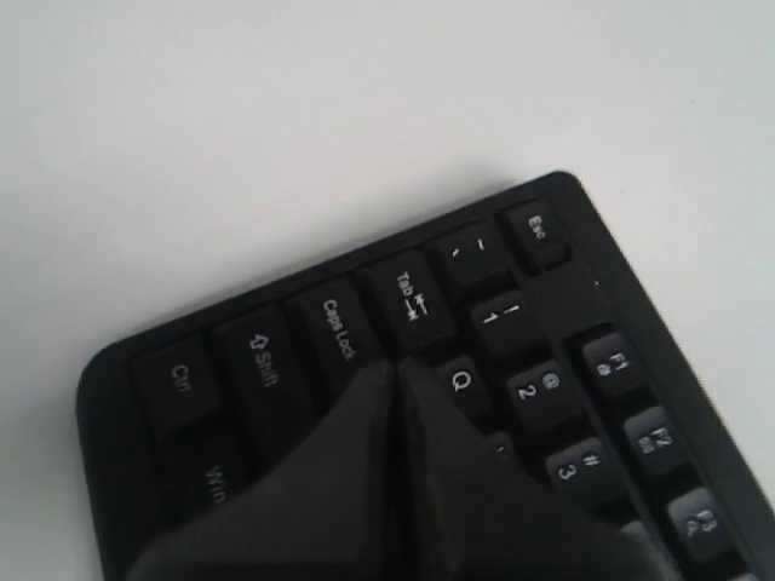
how far is the keyboard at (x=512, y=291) away from the gripper tips
Roughly is fine.

5 cm

